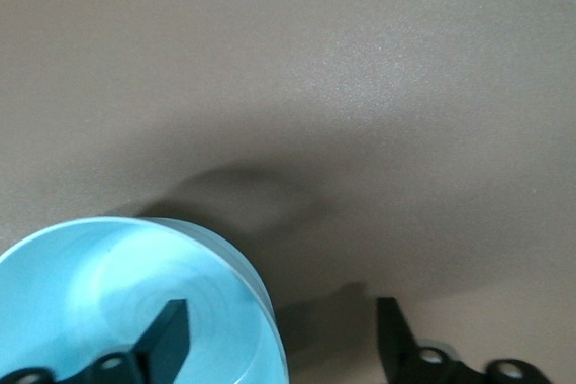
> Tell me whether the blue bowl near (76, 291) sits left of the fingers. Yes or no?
Yes.
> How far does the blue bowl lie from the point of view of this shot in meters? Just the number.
0.176
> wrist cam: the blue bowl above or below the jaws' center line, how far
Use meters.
up by 0.004
